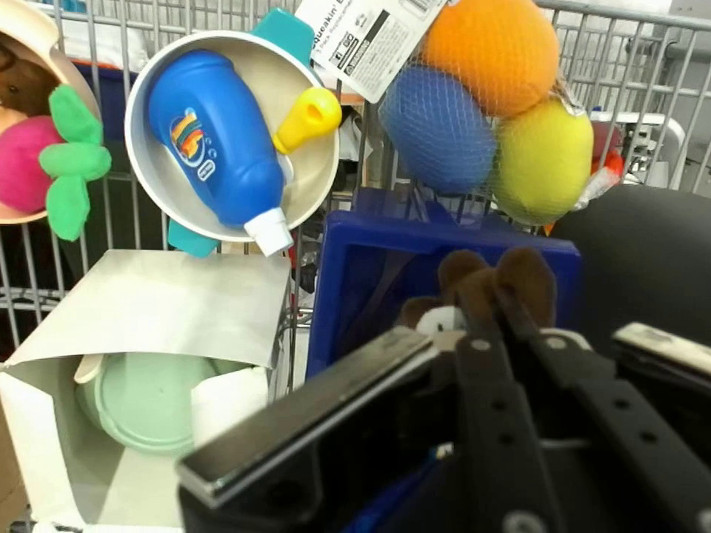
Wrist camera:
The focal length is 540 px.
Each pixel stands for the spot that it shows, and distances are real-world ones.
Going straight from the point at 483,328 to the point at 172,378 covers 25.1 centimetres.
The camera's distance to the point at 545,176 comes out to 33.7 centimetres.
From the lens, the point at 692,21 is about 34.5 centimetres away.
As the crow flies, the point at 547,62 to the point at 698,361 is 25.3 centimetres.
